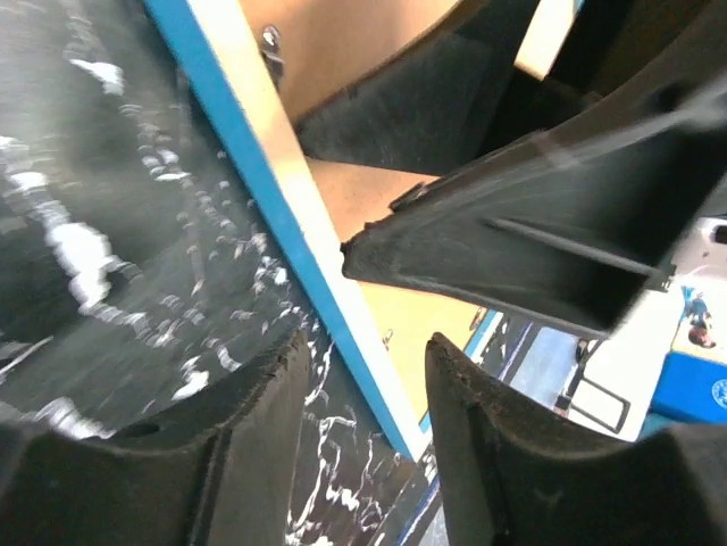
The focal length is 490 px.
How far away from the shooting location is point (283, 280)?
21.7cm

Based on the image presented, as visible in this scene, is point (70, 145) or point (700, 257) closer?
point (70, 145)

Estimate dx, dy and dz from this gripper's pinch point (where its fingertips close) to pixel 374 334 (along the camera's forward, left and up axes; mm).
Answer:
(115, -6, -14)

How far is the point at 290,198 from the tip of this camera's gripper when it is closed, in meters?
0.06

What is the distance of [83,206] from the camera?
0.14m

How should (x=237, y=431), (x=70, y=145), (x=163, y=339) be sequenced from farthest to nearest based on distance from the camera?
(x=163, y=339)
(x=70, y=145)
(x=237, y=431)

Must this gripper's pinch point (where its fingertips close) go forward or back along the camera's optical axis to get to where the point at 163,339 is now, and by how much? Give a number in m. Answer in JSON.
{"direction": "forward", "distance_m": 0.026}

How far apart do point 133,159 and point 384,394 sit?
0.648 feet

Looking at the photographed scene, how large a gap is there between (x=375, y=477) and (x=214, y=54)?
12.38 inches

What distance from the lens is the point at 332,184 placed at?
0.21 metres

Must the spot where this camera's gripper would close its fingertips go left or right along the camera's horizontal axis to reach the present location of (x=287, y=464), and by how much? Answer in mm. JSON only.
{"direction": "left", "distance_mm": 20}

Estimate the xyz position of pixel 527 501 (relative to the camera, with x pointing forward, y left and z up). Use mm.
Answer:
(57, -19, -27)

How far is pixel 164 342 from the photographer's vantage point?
0.577 ft

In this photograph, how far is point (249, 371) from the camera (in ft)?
0.35

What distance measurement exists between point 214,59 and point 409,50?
0.224ft

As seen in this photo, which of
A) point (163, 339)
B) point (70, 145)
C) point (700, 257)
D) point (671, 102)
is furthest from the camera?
point (700, 257)

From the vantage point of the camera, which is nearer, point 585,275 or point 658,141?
point 658,141

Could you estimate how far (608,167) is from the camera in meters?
0.12

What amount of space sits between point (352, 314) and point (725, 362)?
2951mm

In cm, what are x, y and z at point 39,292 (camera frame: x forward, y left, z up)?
(13.7, 9.0, -0.6)

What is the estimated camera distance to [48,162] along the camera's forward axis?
0.424 ft

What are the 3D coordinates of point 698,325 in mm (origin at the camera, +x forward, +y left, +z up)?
(2590, -1803, -285)

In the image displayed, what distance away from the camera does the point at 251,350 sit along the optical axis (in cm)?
21.4

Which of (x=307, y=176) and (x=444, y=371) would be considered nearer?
(x=444, y=371)

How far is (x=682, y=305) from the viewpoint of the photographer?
259.3cm

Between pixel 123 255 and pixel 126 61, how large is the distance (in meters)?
0.06

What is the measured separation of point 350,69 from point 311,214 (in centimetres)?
6.0
